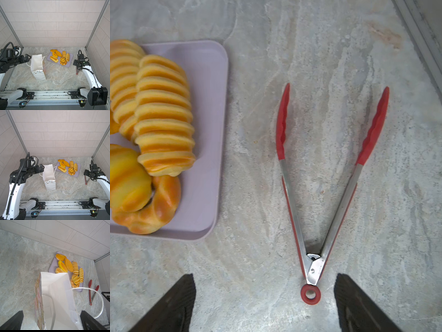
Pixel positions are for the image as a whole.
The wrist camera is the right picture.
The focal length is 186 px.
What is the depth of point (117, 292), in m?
0.27
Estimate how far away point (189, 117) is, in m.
0.25
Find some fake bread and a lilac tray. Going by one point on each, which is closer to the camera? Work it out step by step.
Fake bread: at (152, 115), depth ≈ 22.3 cm
Lilac tray: at (205, 144), depth ≈ 26.9 cm
Depths: 22.3 < 26.9
Answer: fake bread
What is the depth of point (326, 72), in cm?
25.7
